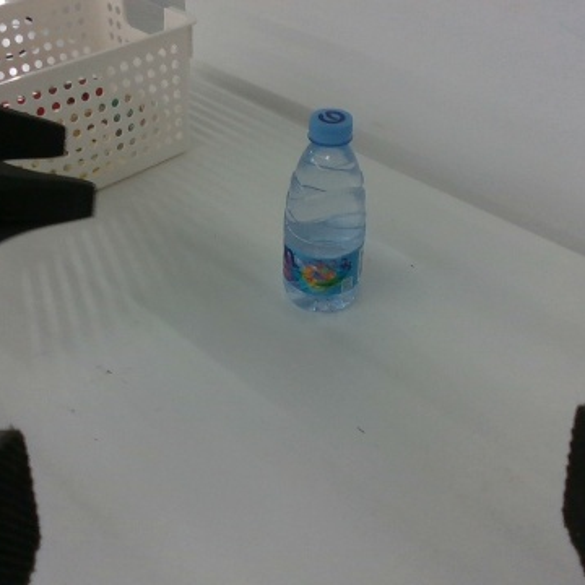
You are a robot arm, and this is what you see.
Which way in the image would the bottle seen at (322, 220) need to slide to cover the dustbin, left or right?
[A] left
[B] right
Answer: A
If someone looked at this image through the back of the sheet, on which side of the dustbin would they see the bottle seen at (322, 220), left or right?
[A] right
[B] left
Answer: B
